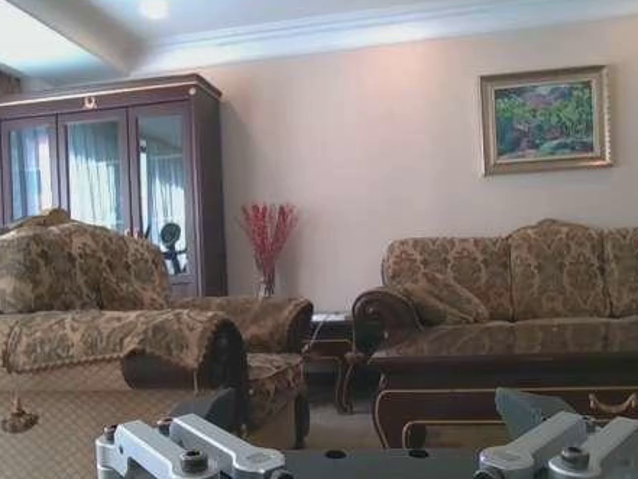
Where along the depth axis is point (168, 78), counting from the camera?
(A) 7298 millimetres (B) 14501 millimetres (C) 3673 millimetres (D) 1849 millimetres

C

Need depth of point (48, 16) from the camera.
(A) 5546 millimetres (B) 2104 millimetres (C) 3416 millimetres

C

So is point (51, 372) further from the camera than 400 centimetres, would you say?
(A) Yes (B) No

B

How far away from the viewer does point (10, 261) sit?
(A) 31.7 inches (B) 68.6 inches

B

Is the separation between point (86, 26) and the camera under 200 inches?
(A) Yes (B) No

A

